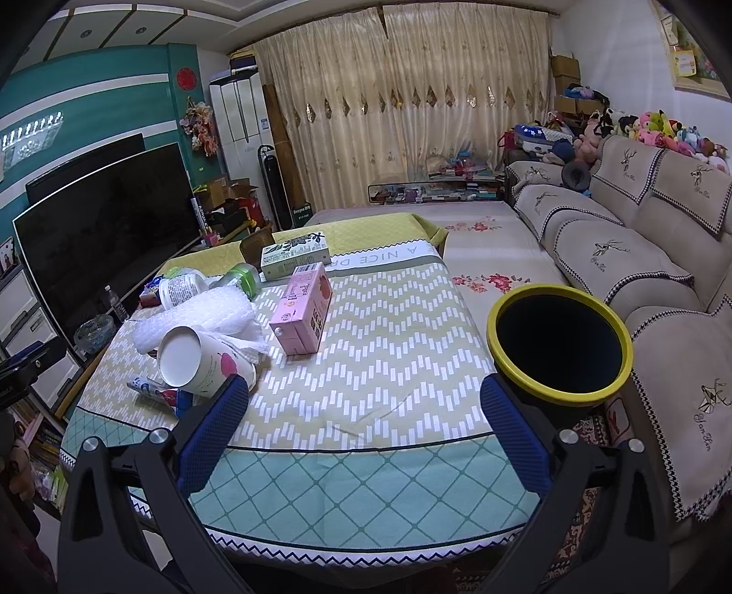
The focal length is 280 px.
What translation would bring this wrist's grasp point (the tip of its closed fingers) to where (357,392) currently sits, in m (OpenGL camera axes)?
(-0.007, -0.051, -0.125)

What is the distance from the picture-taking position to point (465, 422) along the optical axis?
0.682ft

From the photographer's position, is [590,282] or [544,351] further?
[590,282]

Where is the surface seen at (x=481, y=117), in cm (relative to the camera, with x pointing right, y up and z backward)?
(117.0, 180.8, -218.4)

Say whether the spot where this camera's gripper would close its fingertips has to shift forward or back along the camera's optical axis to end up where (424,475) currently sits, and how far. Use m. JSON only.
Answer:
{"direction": "forward", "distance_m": 0.049}

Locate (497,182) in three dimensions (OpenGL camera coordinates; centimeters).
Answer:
(124.2, 109.2, -224.7)

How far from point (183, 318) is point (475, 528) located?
1.081ft

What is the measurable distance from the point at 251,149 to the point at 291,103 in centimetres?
70.4

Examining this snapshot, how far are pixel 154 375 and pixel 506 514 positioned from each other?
0.427 metres

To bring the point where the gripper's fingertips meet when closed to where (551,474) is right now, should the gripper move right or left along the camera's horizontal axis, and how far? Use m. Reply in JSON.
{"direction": "right", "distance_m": 0.049}

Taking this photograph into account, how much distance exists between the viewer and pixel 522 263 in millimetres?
1357

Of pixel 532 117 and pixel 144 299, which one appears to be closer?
pixel 144 299

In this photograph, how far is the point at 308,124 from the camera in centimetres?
252.3

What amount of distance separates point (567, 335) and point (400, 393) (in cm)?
35.8

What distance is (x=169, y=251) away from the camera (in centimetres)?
173.0

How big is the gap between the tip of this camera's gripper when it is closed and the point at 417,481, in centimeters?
11.6

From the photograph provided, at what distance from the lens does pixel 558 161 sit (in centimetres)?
159.6

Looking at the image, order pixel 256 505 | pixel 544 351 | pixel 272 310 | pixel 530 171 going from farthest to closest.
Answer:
pixel 530 171 → pixel 544 351 → pixel 272 310 → pixel 256 505

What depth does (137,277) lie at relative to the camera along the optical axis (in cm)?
144.4

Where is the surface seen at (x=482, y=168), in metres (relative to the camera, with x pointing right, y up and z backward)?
(1.182, 1.298, -2.395)

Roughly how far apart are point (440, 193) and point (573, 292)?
7.464 ft

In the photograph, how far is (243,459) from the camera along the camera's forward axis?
0.669 ft

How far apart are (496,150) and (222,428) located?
3.086 m

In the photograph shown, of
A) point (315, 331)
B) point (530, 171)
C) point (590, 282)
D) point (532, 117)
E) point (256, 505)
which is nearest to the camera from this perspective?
point (256, 505)

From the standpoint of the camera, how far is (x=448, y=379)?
0.817ft

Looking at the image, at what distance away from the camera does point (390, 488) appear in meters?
0.174
